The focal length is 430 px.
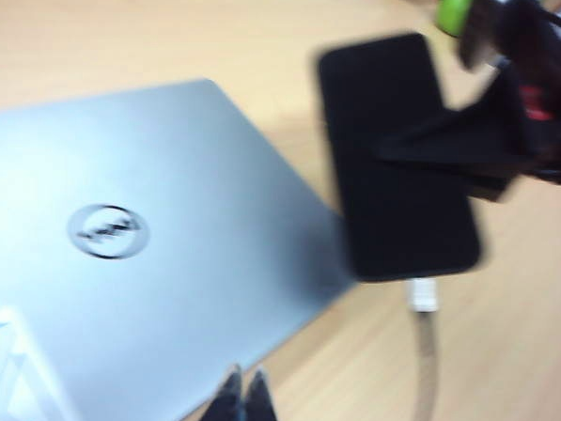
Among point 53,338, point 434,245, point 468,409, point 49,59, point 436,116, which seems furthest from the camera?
point 49,59

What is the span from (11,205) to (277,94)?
0.288 m

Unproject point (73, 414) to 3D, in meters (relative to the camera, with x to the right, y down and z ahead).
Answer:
(-0.096, 0.095, 0.198)

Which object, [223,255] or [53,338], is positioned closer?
[53,338]

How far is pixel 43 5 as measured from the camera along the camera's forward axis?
0.410 meters

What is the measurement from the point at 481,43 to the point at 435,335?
0.708 ft

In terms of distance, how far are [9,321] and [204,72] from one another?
0.302 m

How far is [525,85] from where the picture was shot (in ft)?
0.773

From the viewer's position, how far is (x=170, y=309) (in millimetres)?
246

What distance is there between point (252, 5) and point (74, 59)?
0.903 feet

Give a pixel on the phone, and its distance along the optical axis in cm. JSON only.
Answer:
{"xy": [400, 225], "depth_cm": 25.3}

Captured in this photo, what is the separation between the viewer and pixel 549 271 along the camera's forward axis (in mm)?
439

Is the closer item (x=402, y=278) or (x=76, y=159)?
(x=402, y=278)

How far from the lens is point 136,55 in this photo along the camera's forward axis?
41.3 cm

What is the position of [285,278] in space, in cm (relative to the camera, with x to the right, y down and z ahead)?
(0.3, 4.6, 28.9)

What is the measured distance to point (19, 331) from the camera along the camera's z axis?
0.211 meters

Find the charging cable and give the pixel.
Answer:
(430,366)

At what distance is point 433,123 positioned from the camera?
0.256 meters

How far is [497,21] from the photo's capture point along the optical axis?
27.3cm
